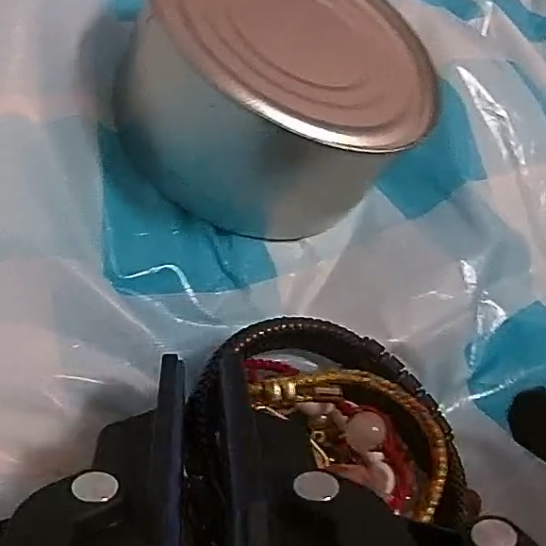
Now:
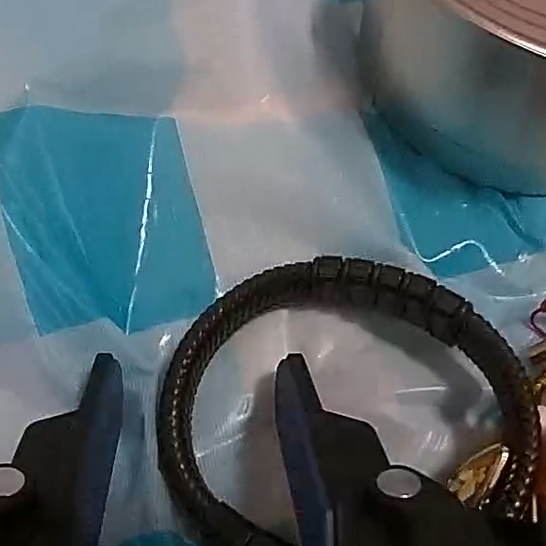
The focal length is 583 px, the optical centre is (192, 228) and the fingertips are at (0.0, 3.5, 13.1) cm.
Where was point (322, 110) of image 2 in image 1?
[66, 117]
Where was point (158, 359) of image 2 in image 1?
out of view
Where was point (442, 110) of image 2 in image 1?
[171, 143]
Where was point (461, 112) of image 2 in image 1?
[188, 148]
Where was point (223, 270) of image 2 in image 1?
out of view
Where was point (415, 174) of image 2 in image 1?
[134, 195]
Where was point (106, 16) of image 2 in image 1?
out of view
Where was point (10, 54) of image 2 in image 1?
out of view
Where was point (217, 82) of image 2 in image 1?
out of view
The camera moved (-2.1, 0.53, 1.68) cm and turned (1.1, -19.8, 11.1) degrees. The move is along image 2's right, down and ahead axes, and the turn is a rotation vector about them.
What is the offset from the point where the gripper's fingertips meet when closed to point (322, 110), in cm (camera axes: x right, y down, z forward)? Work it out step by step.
Same point in image 1: (66, 117)
Lens distortion: too large to triangulate
Depth by eye ≈ 16.4 cm
Right of the camera ≈ 3.8 cm
Down from the camera ≈ -3.4 cm
Offset = (right, down, depth) - fingertips = (3.8, -3.4, 16.4) - (0.0, 3.5, 13.1) = (3.8, -6.9, 3.3) cm
If I closed now, would that point be between the fingertips? no
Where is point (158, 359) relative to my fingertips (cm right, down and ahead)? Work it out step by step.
Same point in image 1: out of view, so can't triangulate
Depth by eye ≈ 12.9 cm
Right of the camera = (x - centre x) · depth / focal length = (158 - 192) · 12.9 / 583 = -0.8 cm
Down from the camera = (y - centre y) · depth / focal length = (359 - 228) · 12.9 / 583 = 2.9 cm
Offset = (right, down, depth) - fingertips = (-0.8, 2.9, 12.9) - (0.0, 3.5, 13.1) = (-0.8, -0.6, -0.2) cm
If I closed now, would that point be between the fingertips? yes
